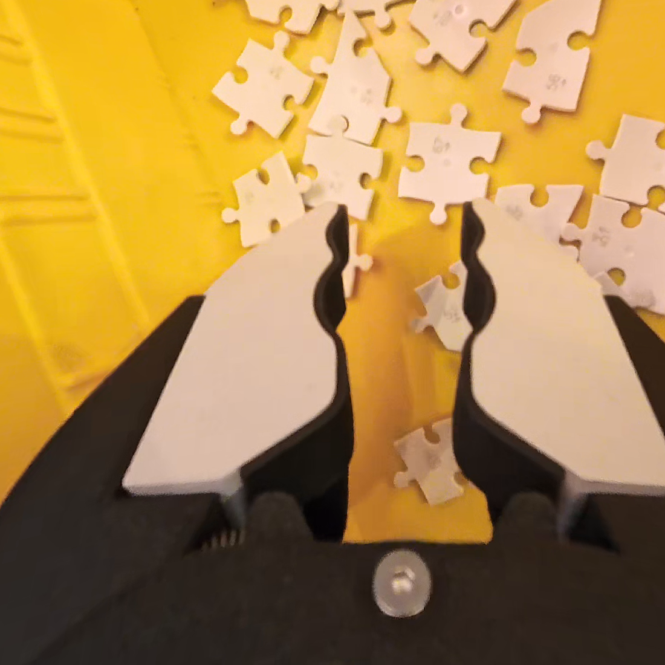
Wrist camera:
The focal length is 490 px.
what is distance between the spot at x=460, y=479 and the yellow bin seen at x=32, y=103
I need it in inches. about 6.7in
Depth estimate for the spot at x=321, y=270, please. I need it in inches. about 3.9in
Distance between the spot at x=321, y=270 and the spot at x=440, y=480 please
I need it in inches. about 4.1in
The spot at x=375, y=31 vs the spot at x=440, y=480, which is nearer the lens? the spot at x=375, y=31
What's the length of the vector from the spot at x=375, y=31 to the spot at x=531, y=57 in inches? about 2.0in
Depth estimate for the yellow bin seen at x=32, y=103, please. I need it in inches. about 5.3in
